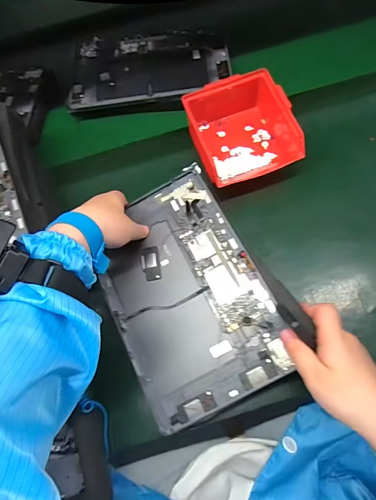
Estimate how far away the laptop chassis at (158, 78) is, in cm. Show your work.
Edge pixels: (73, 79), (231, 68)
Actual size: about 25.7 cm
Size in pixels = sqrt((231 - 73)^2 + (79 - 68)^2) = 158 px
Focal length: about 330 px
Distance from the camera = focal length * actual size / size in pixels = 330 * 25.7 / 158 = 53.7 cm
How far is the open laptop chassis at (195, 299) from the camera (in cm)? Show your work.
Edge pixels: (133, 201), (257, 392)
Actual size: about 25.6 cm
Size in pixels = sqrt((257 - 133)^2 + (392 - 201)^2) = 228 px
Distance from the camera = focal length * actual size / size in pixels = 330 * 25.6 / 228 = 37.1 cm
